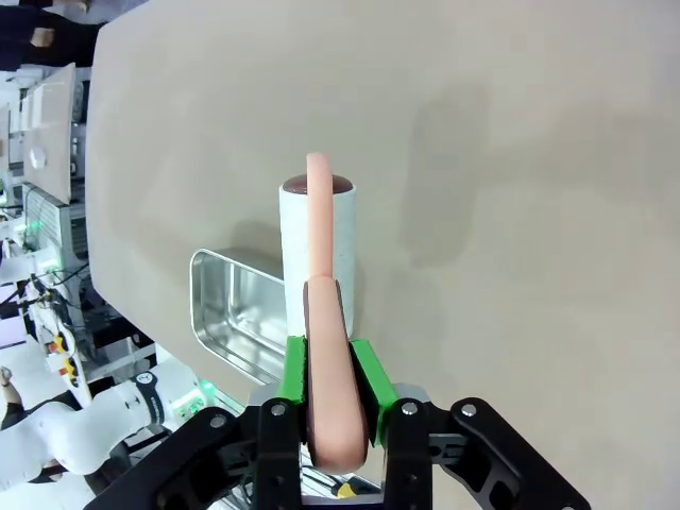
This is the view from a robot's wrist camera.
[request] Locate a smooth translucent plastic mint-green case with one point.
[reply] I can't find the smooth translucent plastic mint-green case in this picture.
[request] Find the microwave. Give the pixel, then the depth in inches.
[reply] I'd need a view that shows the microwave, and this one doesn't.
